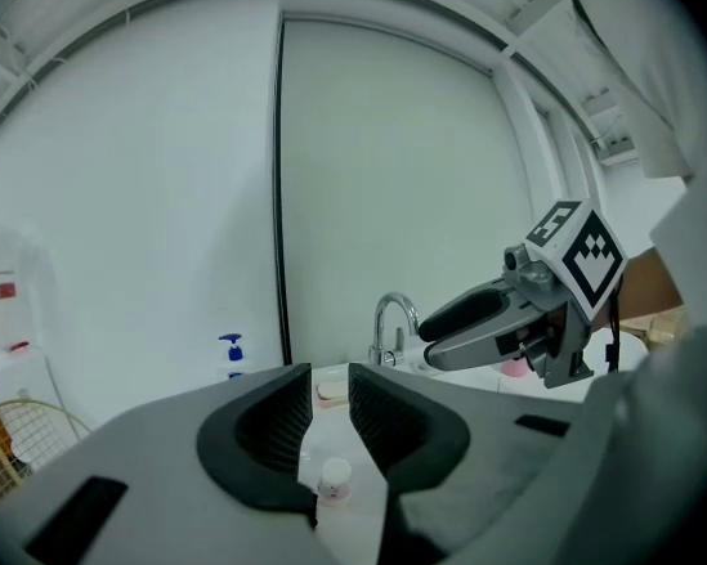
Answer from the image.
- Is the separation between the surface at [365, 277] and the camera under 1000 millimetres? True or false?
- True.
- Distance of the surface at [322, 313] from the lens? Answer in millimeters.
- 655 millimetres.
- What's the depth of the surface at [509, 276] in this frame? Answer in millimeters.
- 180 millimetres.
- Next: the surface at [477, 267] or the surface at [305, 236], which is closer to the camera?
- The surface at [305, 236].
